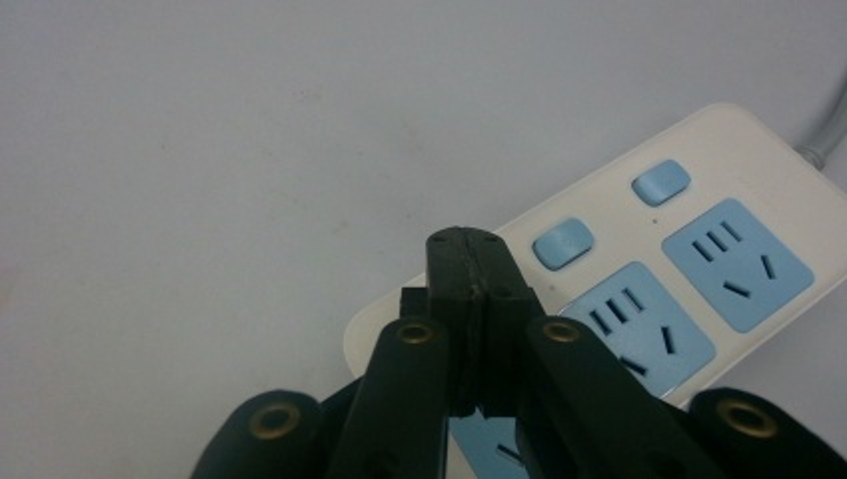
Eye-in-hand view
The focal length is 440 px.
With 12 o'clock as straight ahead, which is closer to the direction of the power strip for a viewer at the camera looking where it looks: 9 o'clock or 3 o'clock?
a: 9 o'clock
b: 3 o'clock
b
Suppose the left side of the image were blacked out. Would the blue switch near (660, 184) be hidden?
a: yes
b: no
b
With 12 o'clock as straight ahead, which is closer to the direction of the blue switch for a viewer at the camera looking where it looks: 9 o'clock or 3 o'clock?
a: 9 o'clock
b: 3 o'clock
b
